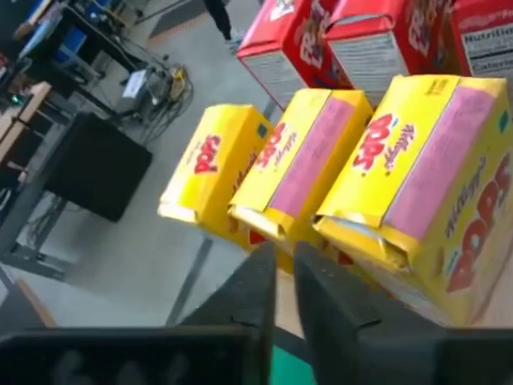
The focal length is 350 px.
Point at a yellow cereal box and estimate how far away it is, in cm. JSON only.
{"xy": [234, 129], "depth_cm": 18.8}
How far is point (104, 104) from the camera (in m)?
3.023
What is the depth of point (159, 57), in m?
3.145
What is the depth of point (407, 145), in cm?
11.4
